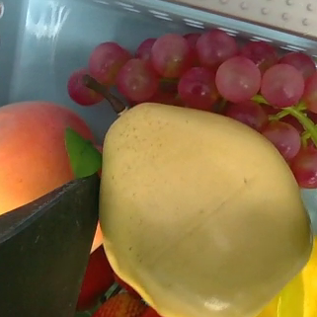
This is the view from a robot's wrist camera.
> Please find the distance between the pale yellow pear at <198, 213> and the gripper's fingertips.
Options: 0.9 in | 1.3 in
1.3 in
